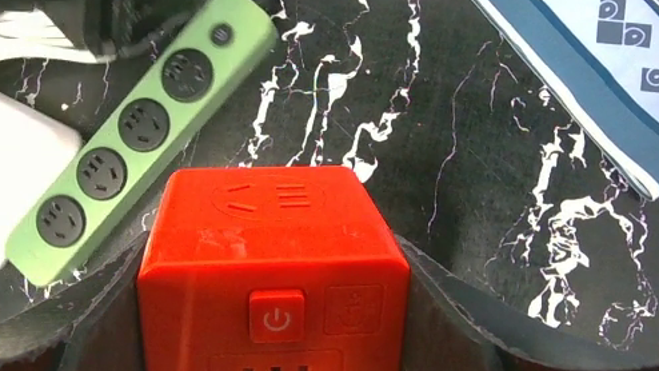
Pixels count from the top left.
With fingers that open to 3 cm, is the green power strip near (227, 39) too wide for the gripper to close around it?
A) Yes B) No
A) Yes

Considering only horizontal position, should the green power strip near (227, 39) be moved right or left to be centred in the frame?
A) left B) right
B) right

